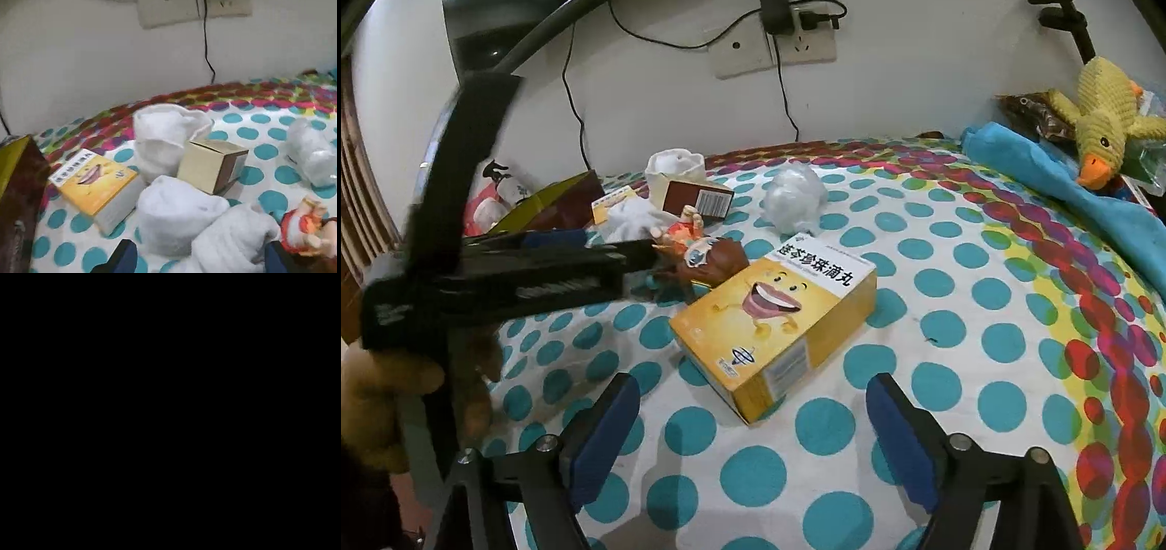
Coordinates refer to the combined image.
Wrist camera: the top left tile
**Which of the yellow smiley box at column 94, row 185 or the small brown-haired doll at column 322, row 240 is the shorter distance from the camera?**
the small brown-haired doll

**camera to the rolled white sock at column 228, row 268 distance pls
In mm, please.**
88 millimetres

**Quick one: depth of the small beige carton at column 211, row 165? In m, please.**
0.137 metres

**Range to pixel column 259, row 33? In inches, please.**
13.0 inches

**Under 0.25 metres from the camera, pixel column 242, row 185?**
yes

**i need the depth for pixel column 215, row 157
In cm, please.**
13.7 centimetres

